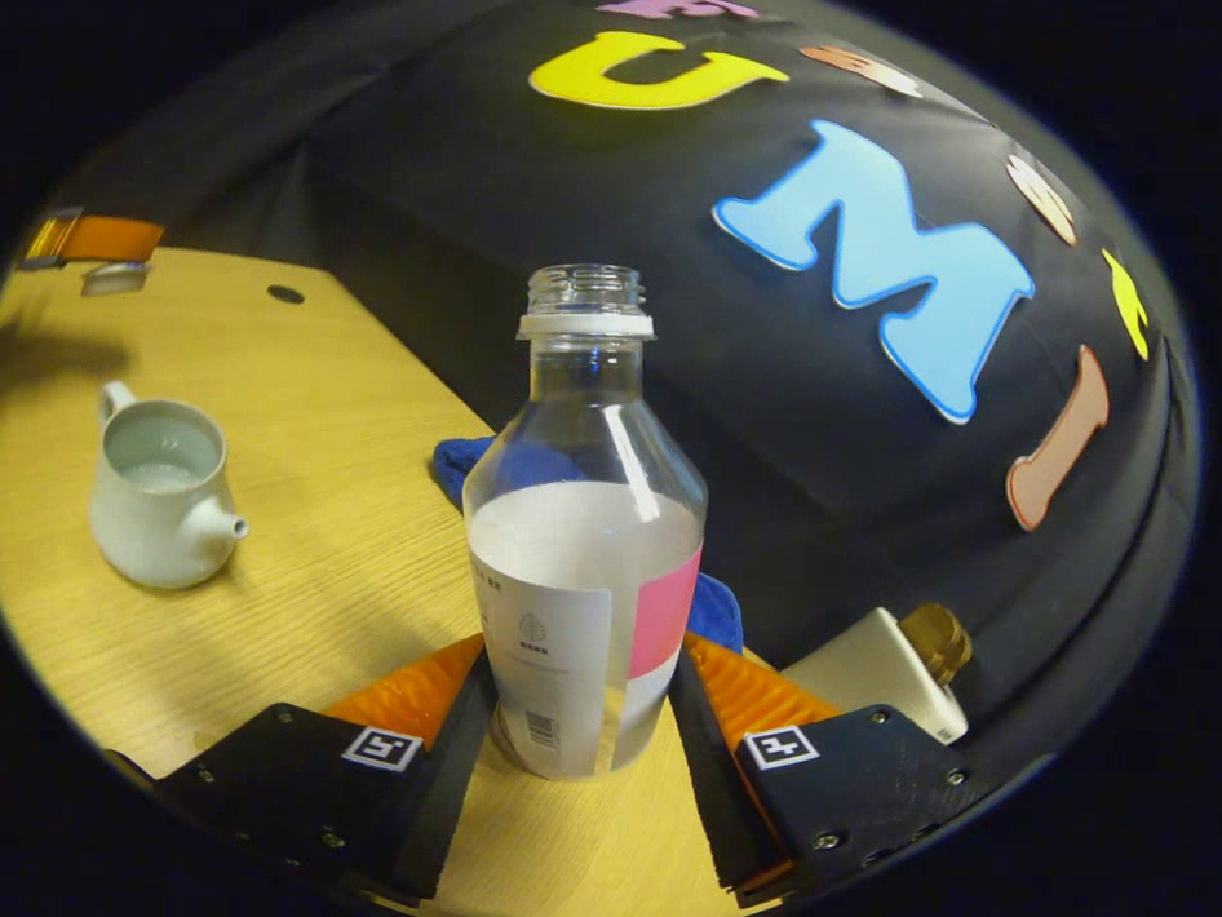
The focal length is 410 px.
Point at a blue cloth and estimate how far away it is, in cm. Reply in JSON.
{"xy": [540, 466], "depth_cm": 8.2}
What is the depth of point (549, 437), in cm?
8.4
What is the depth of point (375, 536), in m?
0.241
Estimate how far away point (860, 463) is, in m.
0.328
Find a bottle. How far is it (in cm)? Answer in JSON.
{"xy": [585, 495], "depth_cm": 7.8}
